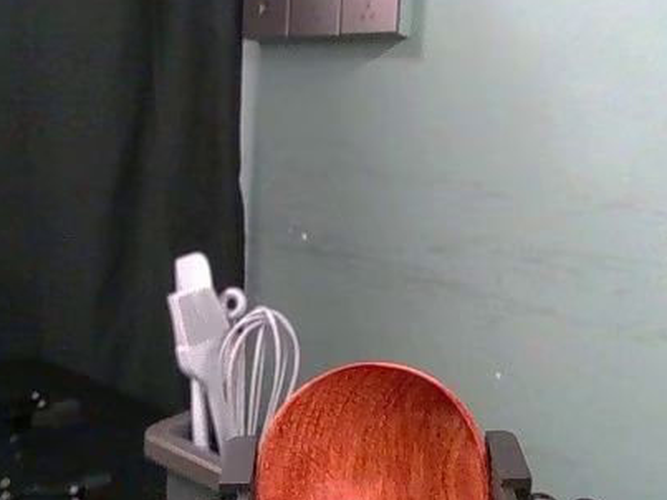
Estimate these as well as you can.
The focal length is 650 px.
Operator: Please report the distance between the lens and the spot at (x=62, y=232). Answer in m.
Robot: approximately 0.885 meters
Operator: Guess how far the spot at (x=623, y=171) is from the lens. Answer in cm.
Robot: approximately 73.8 centimeters
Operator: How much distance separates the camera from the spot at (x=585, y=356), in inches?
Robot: approximately 31.1 inches
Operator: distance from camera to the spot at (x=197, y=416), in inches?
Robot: approximately 15.5 inches
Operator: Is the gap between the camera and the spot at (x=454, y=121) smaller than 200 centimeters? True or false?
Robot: true
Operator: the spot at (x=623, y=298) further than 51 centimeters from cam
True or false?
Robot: true
